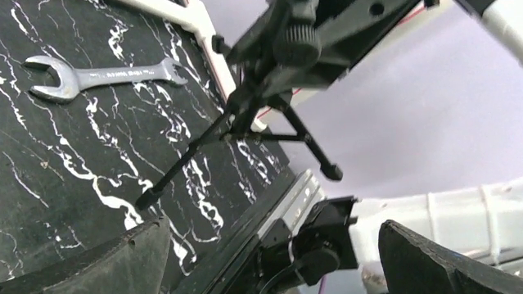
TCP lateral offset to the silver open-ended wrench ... left by 8 inches
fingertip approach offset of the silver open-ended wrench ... 9 inches
